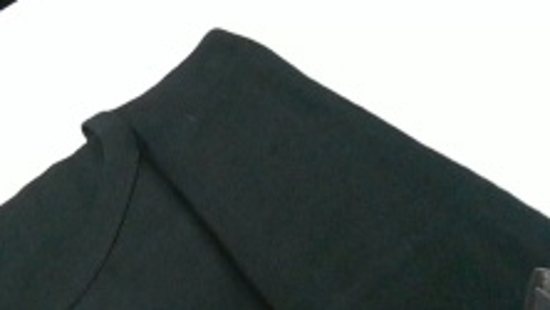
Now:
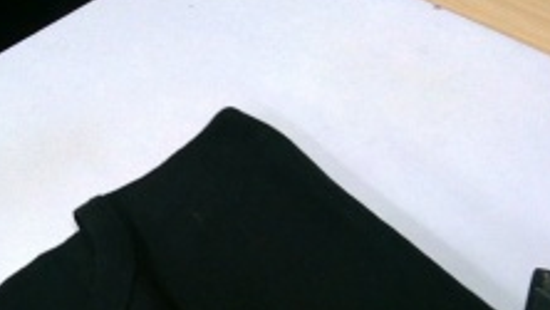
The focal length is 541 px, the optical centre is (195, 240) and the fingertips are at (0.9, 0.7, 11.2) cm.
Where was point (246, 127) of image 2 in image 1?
[233, 42]
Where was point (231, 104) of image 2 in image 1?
[218, 25]
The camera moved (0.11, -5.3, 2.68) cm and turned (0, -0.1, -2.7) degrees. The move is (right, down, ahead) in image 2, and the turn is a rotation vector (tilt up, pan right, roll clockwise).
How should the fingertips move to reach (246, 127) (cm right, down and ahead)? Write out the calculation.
In image 1: (233, 42)
Lens distortion: small
With the camera's turn undone = (233, 42) rotated by (0, 0.1, 2.7) degrees = (243, 44)
Disparity in y = 44 - 127 = -83 px
Pixels from centre = 44 - 240 = -196 px
Depth = (focal length · move down - pixels from centre · move ahead) / disparity = (541 · (-5.3) - (-196) · 2.68) / (-83) = (-2867.3 - (-525.28)) / (-83) = -2342.02 / (-83) = 28.2 cm
Right of the camera = (x - centre x) · depth / focal length = (246 - 195) · 28.2 / 541 = 2.7 cm
Down from the camera = (y - centre y) · depth / focal length = (127 - 240) · 28.2 / 541 = -5.9 cm
From the fingertips = (right, down, depth) - fingertips = (2.7, -5.9, 28.2) - (0.9, 0.7, 11.2) = (1.8, -6.6, 17.0) cm
Between the fingers? no
